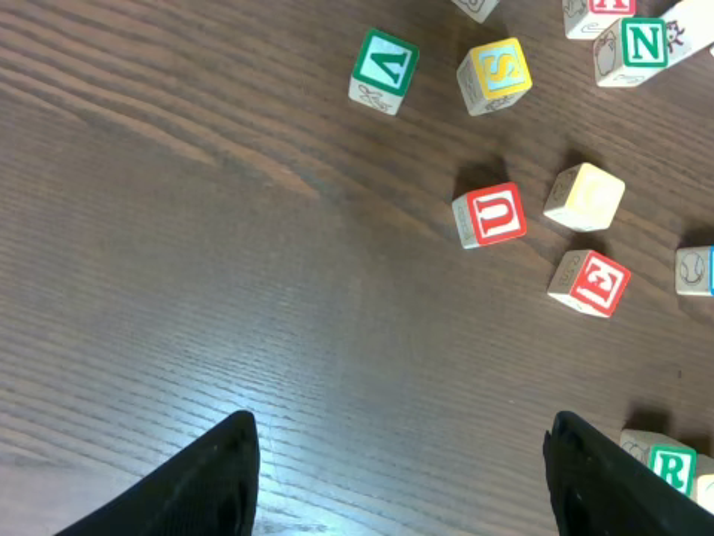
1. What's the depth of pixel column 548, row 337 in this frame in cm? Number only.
29.2
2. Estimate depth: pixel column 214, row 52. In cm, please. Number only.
28.4
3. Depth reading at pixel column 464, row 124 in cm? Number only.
29.1
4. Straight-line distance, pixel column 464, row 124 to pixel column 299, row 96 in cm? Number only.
10.0
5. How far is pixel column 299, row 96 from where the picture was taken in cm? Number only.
28.6
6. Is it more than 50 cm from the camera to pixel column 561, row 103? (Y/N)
N
